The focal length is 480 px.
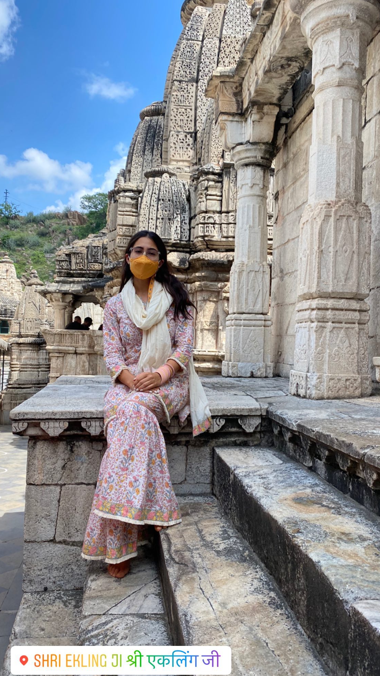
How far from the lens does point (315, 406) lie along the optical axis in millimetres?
2841

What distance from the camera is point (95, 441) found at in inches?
103

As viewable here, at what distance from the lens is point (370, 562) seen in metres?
1.28

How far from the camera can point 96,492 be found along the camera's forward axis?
2002 mm

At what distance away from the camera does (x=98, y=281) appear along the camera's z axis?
538 inches

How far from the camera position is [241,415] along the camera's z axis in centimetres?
272

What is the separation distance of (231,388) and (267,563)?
7.18 feet

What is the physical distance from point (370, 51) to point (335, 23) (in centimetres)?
72

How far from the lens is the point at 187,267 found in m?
6.80

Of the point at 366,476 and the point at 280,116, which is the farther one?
the point at 280,116

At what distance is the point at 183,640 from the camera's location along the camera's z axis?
4.32 feet

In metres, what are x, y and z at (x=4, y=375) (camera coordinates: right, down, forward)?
(-8.74, 1.77, 22.64)

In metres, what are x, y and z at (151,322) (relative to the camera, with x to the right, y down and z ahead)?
(-0.20, -0.08, 2.49)

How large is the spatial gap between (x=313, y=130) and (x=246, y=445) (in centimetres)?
218

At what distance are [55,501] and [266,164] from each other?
173 inches

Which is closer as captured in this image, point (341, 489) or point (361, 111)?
point (341, 489)

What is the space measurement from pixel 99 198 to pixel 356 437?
49.3 m

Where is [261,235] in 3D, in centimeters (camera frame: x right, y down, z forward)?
(81, -115, 540)

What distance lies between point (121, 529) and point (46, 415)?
2.47ft

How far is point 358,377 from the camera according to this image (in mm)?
3197

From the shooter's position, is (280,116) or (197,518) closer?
(197,518)

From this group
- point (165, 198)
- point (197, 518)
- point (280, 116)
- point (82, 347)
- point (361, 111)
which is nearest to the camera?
point (197, 518)

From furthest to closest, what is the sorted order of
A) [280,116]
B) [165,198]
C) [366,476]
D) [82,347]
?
[82,347] > [165,198] > [280,116] > [366,476]
